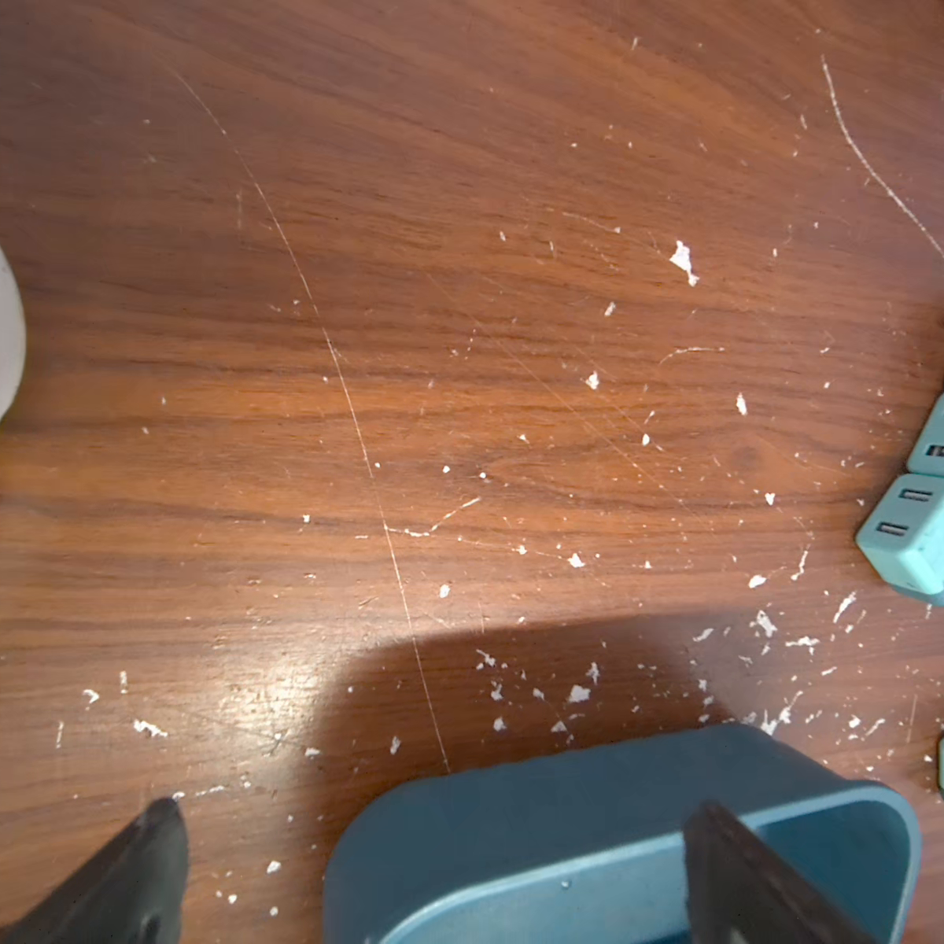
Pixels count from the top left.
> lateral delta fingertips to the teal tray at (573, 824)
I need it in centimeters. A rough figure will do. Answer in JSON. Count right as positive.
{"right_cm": 5}
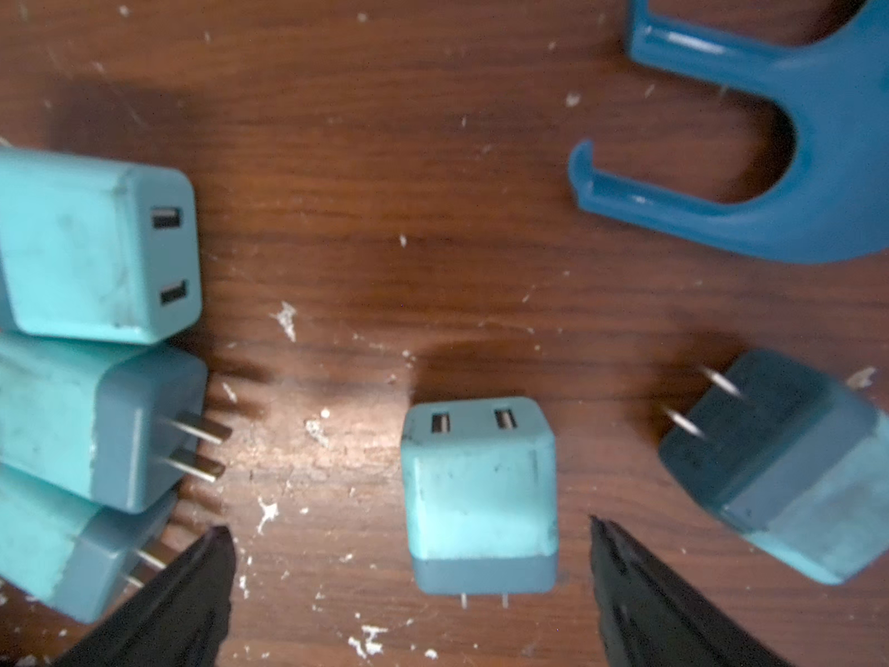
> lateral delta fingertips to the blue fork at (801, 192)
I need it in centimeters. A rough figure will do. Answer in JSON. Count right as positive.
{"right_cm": 9}
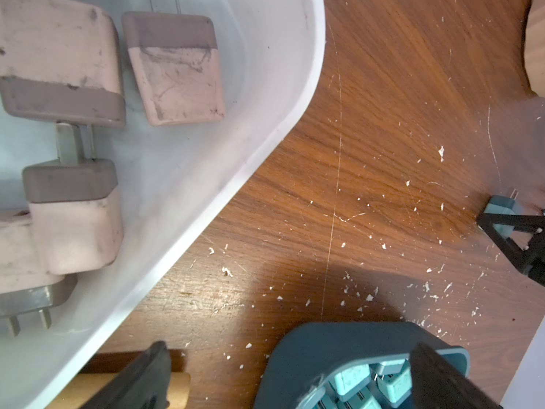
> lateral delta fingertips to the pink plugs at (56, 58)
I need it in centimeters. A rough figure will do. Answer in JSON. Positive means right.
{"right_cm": -9}
